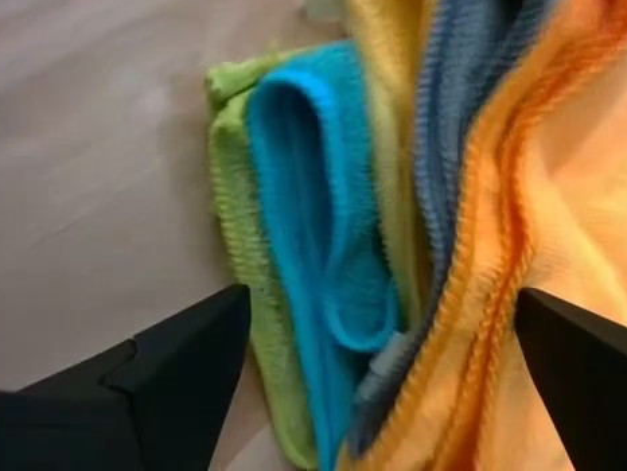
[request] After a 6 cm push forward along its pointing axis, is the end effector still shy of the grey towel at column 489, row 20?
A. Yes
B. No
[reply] B.
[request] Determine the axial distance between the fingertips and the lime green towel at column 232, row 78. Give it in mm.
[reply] 22 mm
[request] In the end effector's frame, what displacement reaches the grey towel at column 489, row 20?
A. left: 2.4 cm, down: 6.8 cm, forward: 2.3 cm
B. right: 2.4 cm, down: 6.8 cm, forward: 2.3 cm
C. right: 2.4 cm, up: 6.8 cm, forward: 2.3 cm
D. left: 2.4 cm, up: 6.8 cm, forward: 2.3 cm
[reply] C.
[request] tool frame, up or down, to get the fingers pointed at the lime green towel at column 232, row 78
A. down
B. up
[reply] B.
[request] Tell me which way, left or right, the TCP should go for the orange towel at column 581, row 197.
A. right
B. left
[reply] A.
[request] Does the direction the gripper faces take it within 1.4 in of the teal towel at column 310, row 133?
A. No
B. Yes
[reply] A.
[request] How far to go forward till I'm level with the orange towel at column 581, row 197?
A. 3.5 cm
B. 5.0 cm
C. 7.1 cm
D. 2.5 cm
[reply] A.
